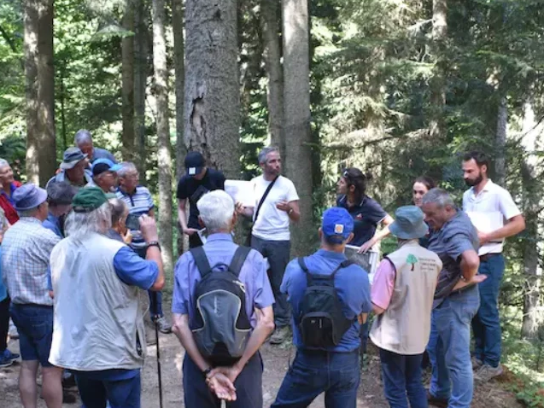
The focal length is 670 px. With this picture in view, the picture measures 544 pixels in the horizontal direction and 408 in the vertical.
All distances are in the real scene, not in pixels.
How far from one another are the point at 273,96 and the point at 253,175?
4499mm

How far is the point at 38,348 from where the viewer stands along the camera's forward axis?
530 cm

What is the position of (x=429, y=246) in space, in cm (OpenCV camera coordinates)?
(144, 40, 637)

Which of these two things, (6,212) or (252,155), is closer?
(6,212)

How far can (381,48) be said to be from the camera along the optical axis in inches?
519

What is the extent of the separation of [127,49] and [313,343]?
540 inches

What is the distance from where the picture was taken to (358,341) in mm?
4535

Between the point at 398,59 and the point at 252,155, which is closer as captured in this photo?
the point at 398,59

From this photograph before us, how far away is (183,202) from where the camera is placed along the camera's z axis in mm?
7907

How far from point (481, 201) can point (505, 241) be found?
6.26 meters

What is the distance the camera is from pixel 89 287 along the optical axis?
4286 millimetres

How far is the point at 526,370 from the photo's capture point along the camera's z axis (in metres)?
8.85

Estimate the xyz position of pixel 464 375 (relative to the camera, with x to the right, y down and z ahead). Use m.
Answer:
(1.77, 1.59, 6.34)

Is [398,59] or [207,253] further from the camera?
[398,59]

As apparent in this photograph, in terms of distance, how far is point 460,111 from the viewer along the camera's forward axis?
11.1 meters

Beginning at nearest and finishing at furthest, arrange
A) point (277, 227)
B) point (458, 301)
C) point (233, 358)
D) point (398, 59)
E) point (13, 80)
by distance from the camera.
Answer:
point (233, 358), point (458, 301), point (277, 227), point (398, 59), point (13, 80)

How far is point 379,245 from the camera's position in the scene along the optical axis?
827cm

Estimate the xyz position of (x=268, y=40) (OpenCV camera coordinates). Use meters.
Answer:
(-0.09, -3.40, 14.27)

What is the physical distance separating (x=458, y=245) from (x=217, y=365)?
294cm

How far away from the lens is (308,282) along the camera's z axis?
448 centimetres

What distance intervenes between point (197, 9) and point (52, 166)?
8160mm

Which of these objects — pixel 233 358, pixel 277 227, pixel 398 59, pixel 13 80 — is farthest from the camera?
pixel 13 80

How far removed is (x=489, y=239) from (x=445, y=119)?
19.3 ft
